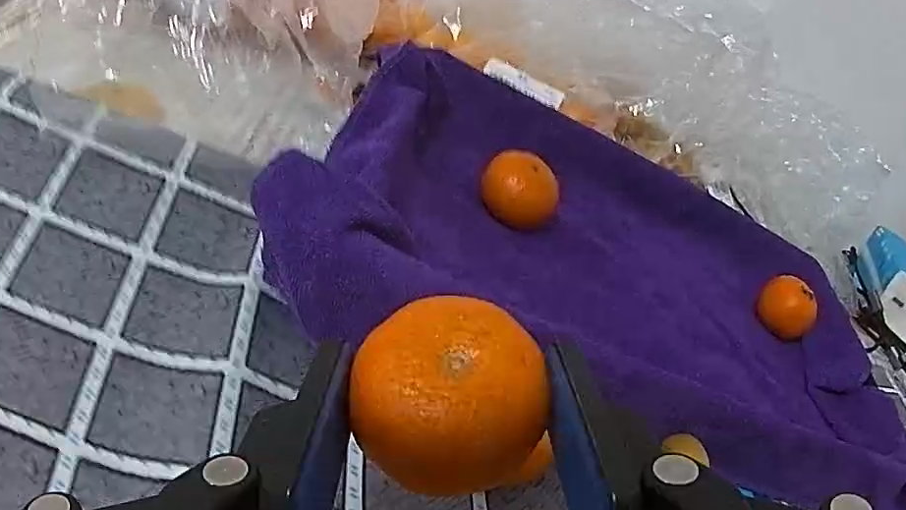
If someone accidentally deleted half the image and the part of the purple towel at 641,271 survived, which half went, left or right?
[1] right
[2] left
[2]
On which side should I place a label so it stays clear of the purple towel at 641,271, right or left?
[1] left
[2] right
[1]
